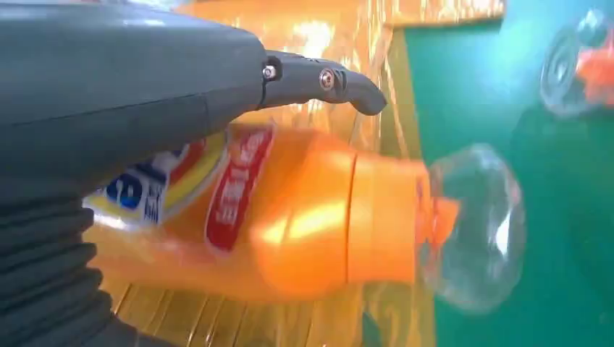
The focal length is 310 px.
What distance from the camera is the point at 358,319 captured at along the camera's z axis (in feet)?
0.437
